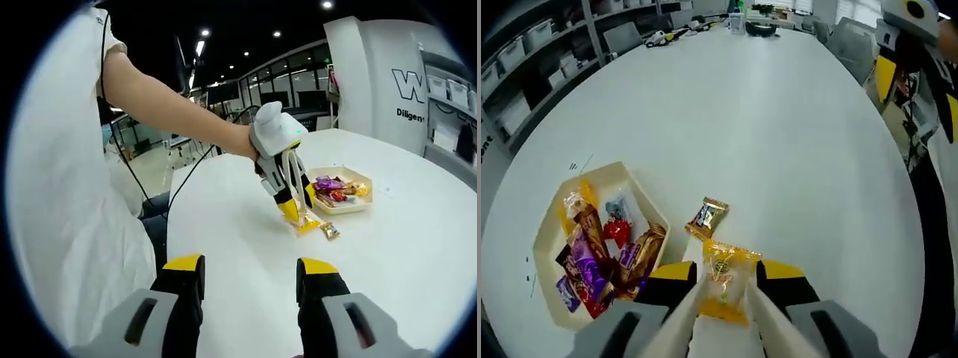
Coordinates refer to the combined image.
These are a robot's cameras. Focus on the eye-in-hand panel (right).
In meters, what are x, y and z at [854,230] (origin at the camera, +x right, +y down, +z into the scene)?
(0.154, 0.058, 0.156)

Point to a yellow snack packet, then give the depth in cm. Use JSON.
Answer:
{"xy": [723, 273], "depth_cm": 13.3}

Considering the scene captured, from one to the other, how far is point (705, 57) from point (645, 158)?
0.448 metres

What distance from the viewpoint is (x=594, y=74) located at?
2.131ft

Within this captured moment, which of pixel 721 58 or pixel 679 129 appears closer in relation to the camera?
pixel 679 129

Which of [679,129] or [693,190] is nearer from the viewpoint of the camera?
[693,190]

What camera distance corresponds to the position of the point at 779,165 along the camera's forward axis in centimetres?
21.5

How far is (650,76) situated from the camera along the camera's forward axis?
43.7 centimetres

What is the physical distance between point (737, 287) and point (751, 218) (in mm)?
74

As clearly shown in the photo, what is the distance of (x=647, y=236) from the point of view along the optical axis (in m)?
0.152

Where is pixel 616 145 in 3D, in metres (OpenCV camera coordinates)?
(-0.174, -0.058, 0.264)

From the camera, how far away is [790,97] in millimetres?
308

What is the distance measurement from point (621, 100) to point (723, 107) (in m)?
0.266

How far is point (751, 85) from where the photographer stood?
342 mm

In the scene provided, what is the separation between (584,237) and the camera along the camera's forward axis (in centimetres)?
14.6

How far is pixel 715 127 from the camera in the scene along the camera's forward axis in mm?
264

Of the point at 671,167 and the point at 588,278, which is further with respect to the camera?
the point at 671,167

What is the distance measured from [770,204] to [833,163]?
0.380 ft
